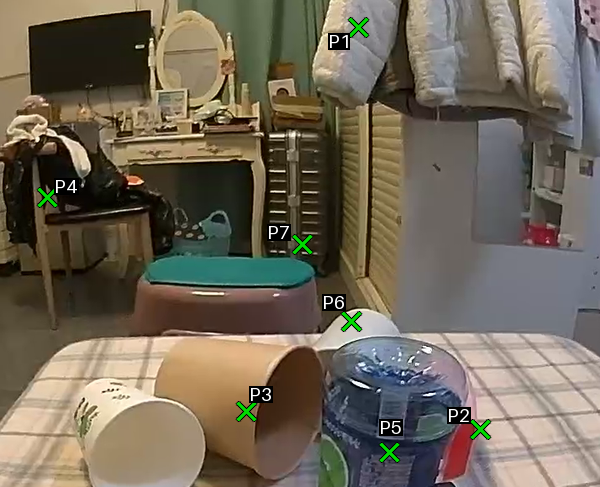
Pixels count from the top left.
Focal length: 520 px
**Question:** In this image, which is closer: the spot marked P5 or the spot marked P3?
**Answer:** spot marked P5

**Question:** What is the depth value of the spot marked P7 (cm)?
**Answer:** 253.9

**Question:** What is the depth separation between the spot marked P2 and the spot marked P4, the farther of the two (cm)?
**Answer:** 142.6

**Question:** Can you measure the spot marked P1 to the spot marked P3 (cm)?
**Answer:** 96.0

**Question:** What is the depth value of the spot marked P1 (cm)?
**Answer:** 104.2

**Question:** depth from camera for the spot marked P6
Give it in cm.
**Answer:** 40.3

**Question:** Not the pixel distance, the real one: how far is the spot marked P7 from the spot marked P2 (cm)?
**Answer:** 217.8

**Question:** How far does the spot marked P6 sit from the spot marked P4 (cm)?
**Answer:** 172.4

